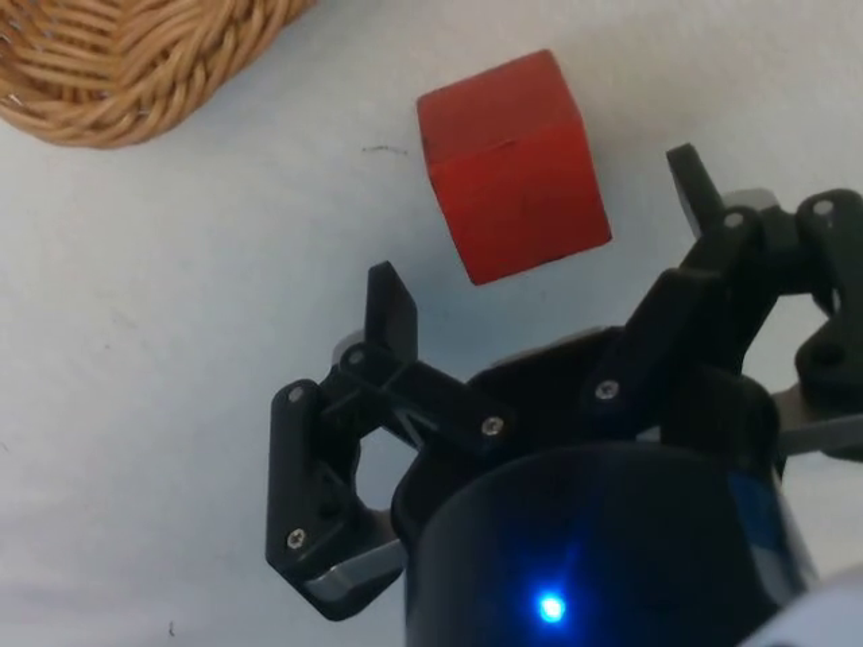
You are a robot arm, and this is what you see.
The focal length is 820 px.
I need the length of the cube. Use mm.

67 mm

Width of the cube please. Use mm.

47 mm

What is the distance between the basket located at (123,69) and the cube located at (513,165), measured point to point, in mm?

110 mm

